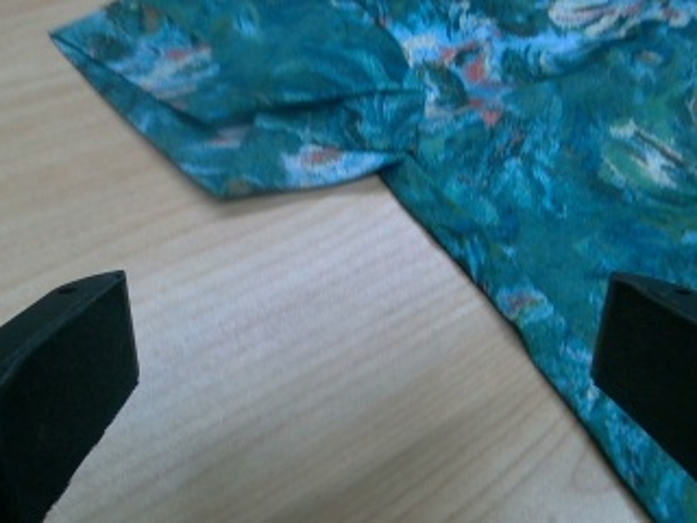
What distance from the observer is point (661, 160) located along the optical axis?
17.9cm

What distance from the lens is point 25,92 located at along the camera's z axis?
0.176 metres

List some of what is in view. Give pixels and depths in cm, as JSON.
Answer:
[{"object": "short sleeve", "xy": [255, 103], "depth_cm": 16.7}]

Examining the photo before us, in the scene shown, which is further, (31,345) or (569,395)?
(569,395)

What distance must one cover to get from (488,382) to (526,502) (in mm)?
30

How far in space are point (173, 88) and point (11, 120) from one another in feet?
0.200

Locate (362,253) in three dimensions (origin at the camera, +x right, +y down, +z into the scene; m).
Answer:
(0.004, -0.002, 0.152)

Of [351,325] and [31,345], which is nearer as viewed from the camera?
[31,345]

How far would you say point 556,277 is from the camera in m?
0.149

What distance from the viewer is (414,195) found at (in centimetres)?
16.1

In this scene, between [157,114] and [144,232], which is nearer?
[144,232]

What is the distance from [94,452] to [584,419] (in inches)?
5.06

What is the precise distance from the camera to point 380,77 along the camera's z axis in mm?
180

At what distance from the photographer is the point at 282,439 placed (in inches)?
4.80

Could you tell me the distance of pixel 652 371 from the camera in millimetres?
78

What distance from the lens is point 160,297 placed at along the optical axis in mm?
138

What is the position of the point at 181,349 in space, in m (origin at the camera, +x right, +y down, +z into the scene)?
(-0.047, 0.025, 0.131)

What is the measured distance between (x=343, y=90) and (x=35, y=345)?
142mm
